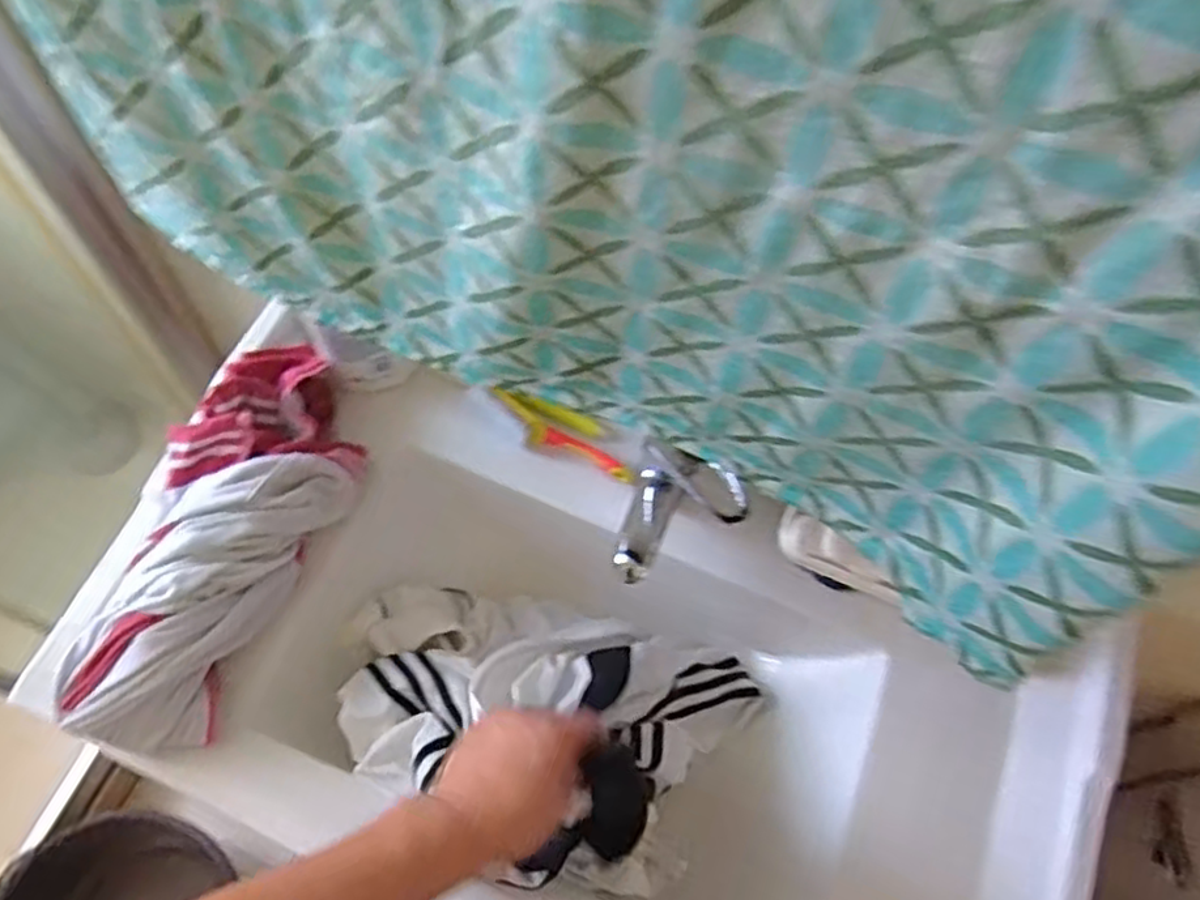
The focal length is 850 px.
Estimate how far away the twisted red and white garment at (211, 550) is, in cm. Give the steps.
Endpoints: (326, 361), (93, 741)
Real size ≈ 37.3 cm
Size in the image = √((326 − 93)² + (741 − 361)²) = 446 px
Depth = focal length × real size / size in the image = 850 × 37.3 / 446 = 71.1 cm
